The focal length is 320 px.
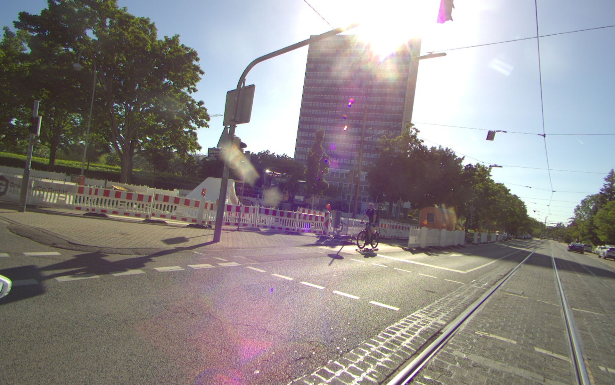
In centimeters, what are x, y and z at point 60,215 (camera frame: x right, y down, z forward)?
(-816, 45, 1036)

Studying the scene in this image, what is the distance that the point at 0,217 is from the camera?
8.80 metres

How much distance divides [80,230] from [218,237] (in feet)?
11.2

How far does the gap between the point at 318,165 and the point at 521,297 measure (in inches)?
662

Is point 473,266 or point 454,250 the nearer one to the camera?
point 473,266

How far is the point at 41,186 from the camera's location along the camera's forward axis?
11888 mm

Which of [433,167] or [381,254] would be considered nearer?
[381,254]

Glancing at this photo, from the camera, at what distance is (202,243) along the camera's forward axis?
28.7 feet

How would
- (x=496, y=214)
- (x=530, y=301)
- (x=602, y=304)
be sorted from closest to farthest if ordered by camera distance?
(x=530, y=301) < (x=602, y=304) < (x=496, y=214)

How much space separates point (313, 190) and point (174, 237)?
585 inches

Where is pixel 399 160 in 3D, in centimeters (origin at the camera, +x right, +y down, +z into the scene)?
(821, -355, 2873)

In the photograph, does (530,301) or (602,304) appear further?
(602,304)

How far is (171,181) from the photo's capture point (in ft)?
140

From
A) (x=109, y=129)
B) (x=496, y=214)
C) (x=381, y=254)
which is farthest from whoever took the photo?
(x=496, y=214)

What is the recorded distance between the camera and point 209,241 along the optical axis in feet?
30.2

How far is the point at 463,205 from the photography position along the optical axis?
48.7 metres

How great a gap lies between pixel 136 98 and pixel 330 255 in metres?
20.4

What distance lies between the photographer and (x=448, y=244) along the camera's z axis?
21388 mm

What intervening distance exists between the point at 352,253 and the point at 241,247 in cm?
395

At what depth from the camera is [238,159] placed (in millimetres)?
9359

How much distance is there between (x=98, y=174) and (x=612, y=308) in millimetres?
52590

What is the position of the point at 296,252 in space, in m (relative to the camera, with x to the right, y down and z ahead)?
(-0.37, 1.49, 9.64)

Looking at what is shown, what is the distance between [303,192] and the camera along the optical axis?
25.9 meters
